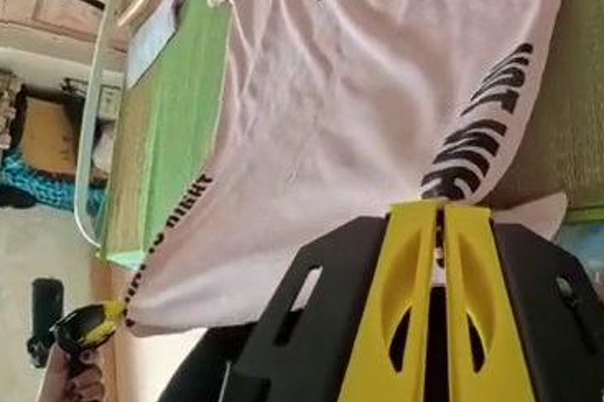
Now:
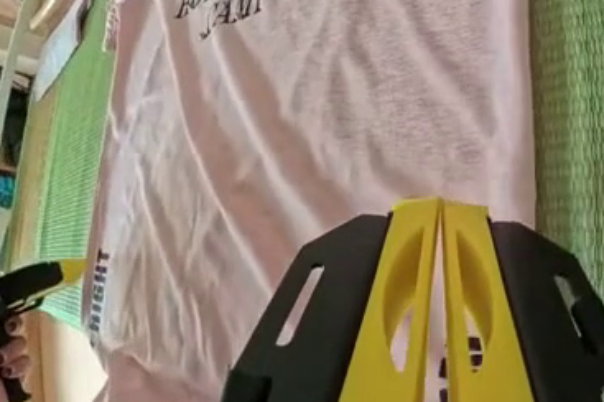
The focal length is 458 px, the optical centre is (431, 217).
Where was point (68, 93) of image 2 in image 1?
[168, 72]
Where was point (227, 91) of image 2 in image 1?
[349, 28]
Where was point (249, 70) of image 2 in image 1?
[366, 10]
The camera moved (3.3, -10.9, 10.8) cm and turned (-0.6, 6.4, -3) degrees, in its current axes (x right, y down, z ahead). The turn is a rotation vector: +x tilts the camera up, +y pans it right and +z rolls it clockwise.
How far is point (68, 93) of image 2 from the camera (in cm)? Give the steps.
In image 1: (168, 72)
Lens distortion: too large to triangulate
Estimated depth ≈ 62.9 cm
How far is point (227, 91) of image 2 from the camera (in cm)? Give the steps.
In image 1: (349, 28)
Lens distortion: too large to triangulate
Estimated depth ≈ 32.7 cm
